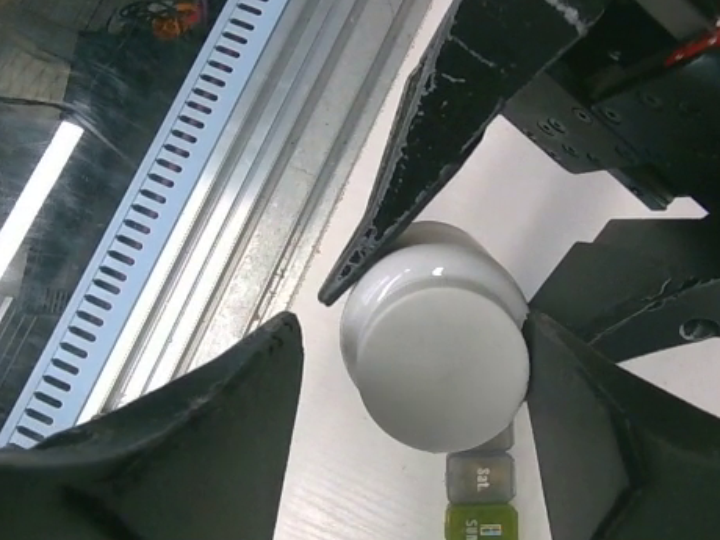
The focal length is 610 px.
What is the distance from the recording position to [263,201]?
1.314ft

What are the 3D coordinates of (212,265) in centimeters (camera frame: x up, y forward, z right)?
(0.3, 39.7, -9.3)

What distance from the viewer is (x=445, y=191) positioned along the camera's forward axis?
39.1 centimetres

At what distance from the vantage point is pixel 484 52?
109 millimetres

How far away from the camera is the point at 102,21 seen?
424 millimetres

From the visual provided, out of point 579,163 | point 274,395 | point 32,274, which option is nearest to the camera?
point 274,395

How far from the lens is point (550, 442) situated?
11.7 cm

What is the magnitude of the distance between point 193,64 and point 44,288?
0.173 metres

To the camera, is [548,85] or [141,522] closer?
[141,522]

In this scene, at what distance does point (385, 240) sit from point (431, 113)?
1.56 inches

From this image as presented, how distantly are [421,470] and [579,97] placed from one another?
0.282 m

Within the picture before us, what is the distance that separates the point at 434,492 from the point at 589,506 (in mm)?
294

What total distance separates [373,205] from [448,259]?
24 millimetres

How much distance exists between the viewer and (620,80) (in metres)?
0.128

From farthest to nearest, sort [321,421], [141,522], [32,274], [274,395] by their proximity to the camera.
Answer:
[32,274] > [321,421] > [274,395] > [141,522]

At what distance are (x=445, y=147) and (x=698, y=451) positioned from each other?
0.276 feet

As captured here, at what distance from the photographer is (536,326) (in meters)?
0.132

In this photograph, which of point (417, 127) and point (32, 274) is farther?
point (32, 274)

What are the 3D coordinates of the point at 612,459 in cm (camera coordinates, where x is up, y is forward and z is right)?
(-2.6, 8.0, 3.4)

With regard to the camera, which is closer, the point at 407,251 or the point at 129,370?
the point at 407,251

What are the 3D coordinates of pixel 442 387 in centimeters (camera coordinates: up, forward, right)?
(-2.6, 13.3, 1.8)

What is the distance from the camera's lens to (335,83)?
408 millimetres

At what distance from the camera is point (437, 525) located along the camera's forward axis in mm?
366
